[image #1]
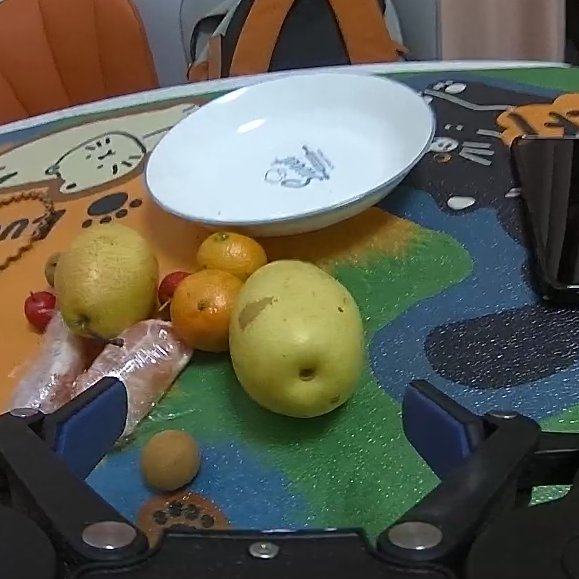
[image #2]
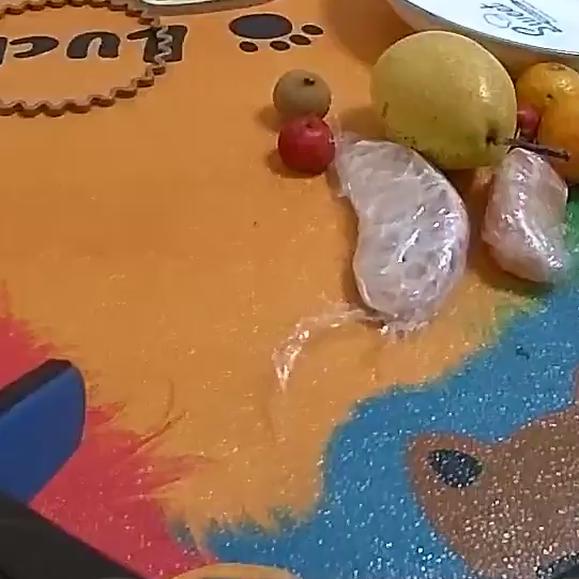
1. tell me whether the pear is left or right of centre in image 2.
Right
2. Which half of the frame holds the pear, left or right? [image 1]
Left
